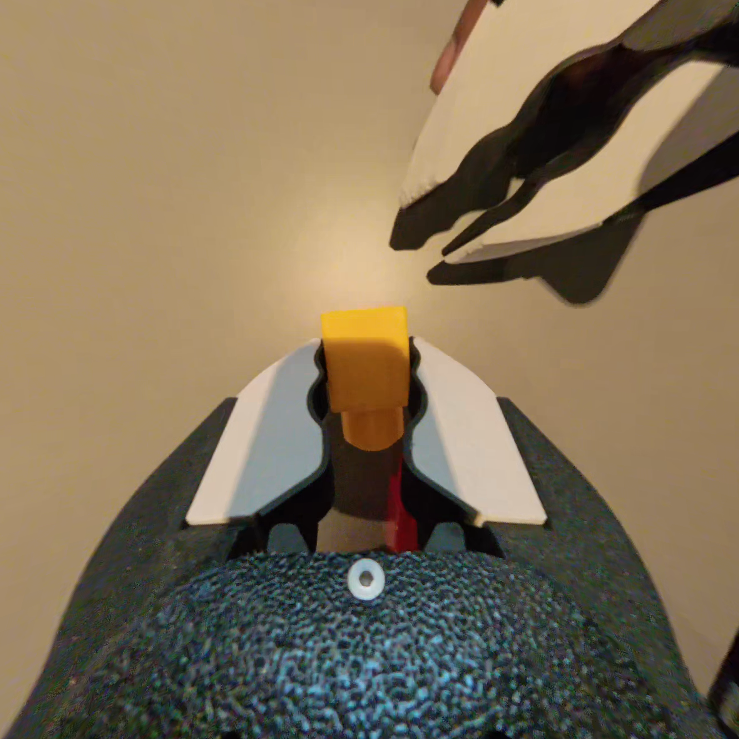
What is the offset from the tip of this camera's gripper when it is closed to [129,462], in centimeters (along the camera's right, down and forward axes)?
(-12.9, 5.9, 2.2)

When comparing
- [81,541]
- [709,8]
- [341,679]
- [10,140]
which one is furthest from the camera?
[81,541]

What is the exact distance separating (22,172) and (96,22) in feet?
0.247

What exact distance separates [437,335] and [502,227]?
0.214ft

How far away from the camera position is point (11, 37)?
13.8cm

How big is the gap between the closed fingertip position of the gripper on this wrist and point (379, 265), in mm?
48

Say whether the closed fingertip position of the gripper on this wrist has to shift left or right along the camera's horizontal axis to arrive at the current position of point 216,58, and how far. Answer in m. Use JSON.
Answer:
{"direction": "left", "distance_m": 0.071}

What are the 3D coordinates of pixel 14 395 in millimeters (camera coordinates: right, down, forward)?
(-181, 13, 158)

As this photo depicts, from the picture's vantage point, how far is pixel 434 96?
152 mm

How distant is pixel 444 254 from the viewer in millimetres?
133

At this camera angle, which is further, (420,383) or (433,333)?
(433,333)

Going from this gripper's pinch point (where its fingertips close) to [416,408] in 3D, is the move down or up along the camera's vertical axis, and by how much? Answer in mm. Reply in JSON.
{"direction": "down", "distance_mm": 23}

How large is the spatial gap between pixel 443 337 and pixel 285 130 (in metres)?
0.129

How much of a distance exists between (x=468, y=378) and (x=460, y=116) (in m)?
0.081

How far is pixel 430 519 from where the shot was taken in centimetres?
7.2

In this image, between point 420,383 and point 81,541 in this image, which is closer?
point 420,383

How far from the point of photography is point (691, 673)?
0.209 meters

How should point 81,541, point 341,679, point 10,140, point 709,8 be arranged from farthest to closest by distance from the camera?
point 81,541 > point 10,140 > point 709,8 > point 341,679

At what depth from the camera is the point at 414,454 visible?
0.076 metres

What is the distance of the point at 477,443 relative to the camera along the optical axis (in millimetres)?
80

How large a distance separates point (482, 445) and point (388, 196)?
0.134 meters

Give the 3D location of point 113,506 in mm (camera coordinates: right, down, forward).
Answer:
(-139, 74, 169)

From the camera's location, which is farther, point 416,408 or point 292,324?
point 292,324

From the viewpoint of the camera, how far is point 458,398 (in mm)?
95

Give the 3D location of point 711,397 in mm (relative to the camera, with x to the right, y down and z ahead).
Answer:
(201, 17, 182)

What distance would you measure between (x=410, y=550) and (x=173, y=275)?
19.7 centimetres

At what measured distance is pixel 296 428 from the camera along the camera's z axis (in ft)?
0.274
